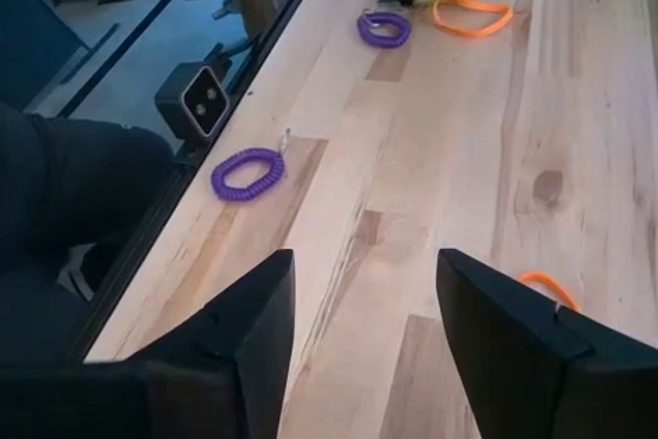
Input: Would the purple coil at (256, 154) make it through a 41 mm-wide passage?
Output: no
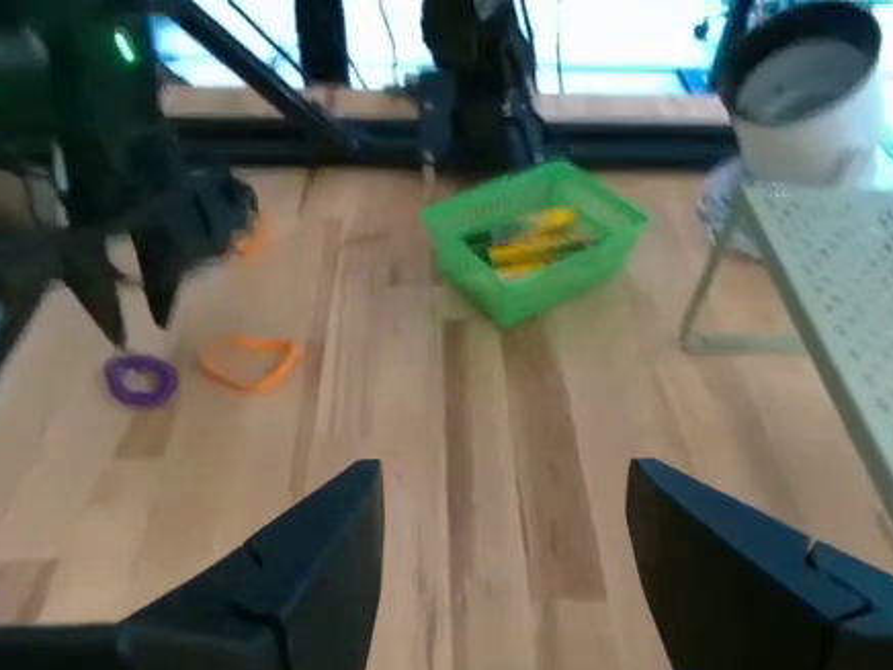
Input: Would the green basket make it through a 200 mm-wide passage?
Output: yes
